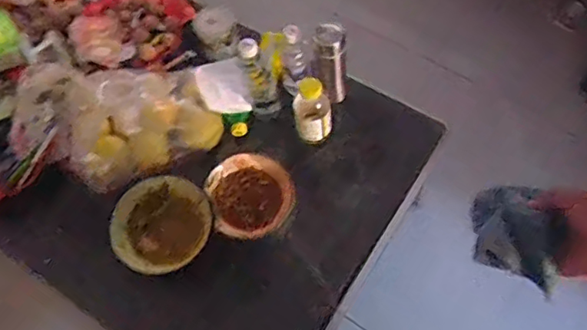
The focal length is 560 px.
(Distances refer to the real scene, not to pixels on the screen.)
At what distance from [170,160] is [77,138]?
19.1cm

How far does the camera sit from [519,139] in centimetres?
182.4

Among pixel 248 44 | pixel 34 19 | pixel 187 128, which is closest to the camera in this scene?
pixel 248 44

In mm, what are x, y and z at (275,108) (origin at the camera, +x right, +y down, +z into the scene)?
(-37, -116, 1145)

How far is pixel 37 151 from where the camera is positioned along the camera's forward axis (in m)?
1.067

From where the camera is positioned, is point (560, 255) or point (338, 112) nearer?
point (560, 255)

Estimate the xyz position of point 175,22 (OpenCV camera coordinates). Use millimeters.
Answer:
(-261, -316, 1232)

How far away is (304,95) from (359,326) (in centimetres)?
62.3

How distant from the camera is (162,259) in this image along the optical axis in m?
1.008

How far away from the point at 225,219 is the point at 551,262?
1.962 ft

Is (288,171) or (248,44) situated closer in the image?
(248,44)

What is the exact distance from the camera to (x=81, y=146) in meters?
1.097

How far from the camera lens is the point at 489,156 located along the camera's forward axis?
6.325ft

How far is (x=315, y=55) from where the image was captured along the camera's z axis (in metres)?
1.070

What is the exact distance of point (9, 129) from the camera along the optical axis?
106.9cm

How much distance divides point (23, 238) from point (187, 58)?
0.489m

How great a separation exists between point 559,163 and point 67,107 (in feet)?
5.120

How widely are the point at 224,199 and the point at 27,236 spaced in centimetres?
41.3

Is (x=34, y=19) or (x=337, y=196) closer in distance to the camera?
(x=337, y=196)

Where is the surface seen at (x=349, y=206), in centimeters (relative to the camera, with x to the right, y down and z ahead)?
(11.1, 8.4, 111.1)

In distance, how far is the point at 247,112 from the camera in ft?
3.609

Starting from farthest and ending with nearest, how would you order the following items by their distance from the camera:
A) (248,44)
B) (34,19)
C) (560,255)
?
(34,19) > (248,44) > (560,255)

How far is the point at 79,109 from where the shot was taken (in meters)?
1.099
